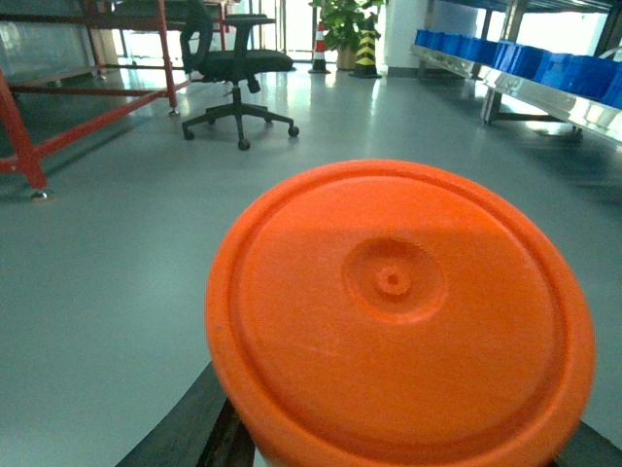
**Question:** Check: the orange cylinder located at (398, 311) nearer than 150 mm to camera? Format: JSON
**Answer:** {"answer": true}

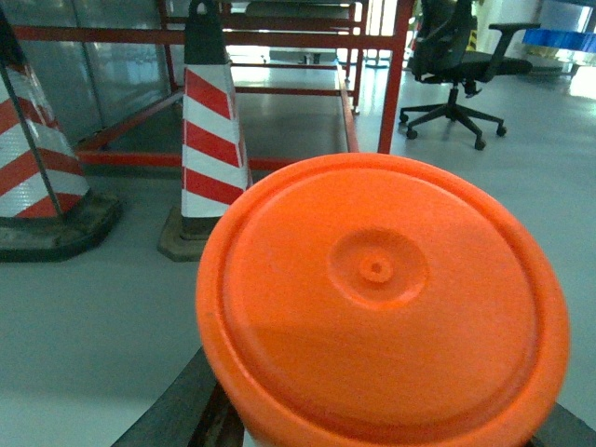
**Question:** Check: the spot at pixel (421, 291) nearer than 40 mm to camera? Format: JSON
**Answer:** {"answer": false}

